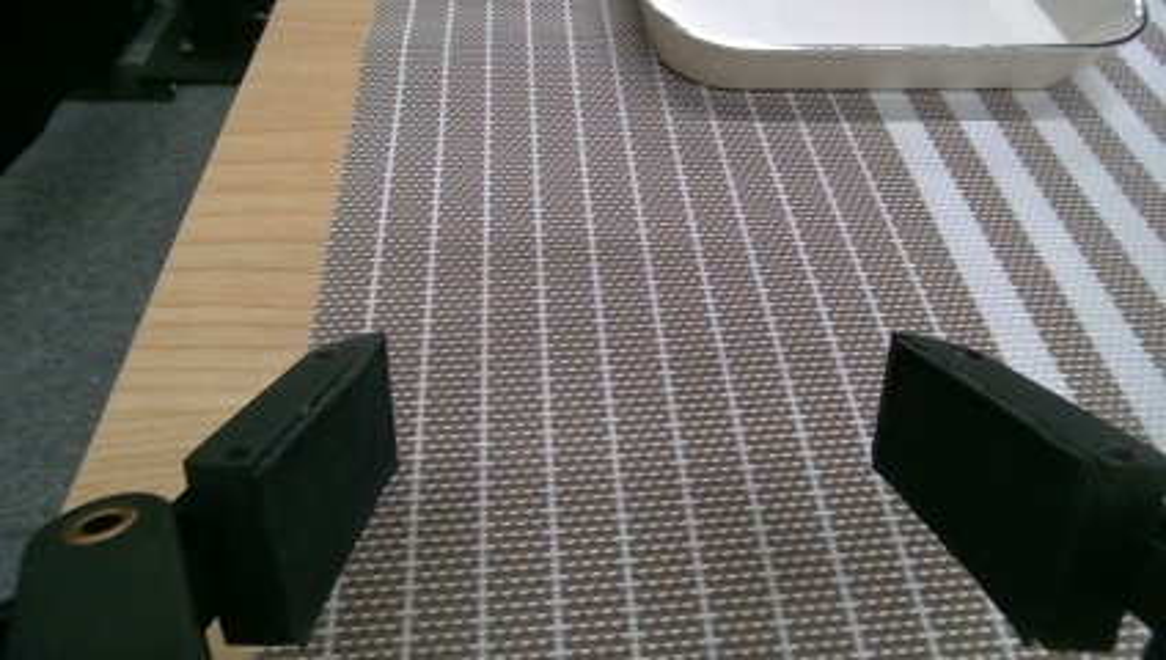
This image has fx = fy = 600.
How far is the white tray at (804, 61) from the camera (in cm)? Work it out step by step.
Physical span ≈ 12.9 cm
Edge pixels: (653, 44), (1115, 44)
Span in the image = 1115 - 653 = 462 px
Depth = focal length × physical span / span in the image = 600 × 12.9 / 462 = 16.8 cm
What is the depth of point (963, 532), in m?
0.075
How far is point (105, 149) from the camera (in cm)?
103.2
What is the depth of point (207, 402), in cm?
12.1
